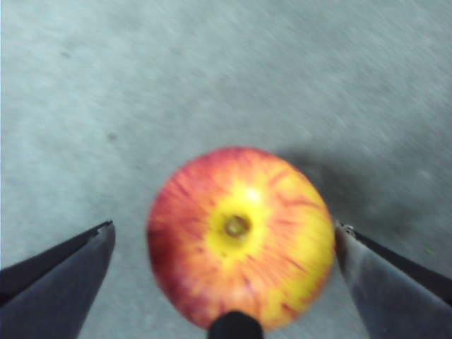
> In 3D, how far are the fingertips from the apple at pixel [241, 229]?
0.03 meters.
